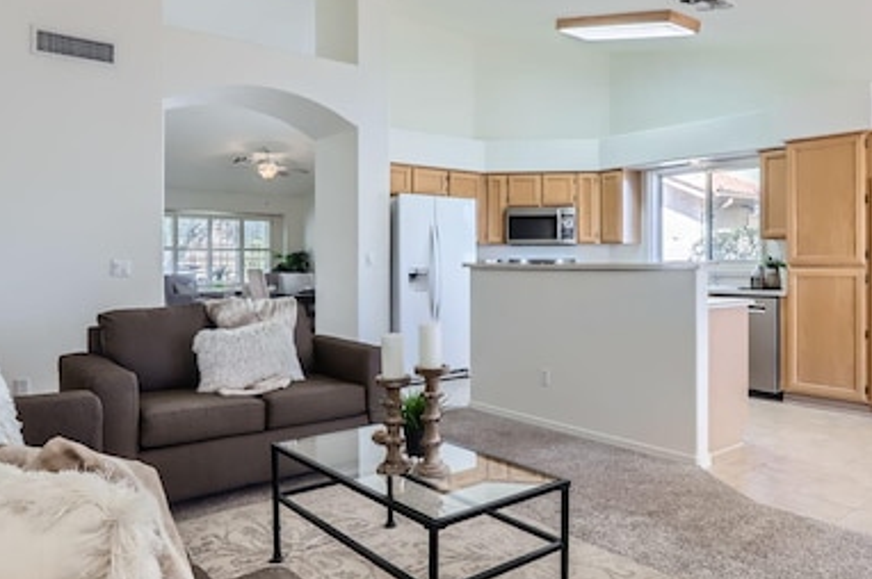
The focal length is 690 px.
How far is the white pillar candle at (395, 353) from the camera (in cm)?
236.9
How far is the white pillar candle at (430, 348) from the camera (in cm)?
240.8
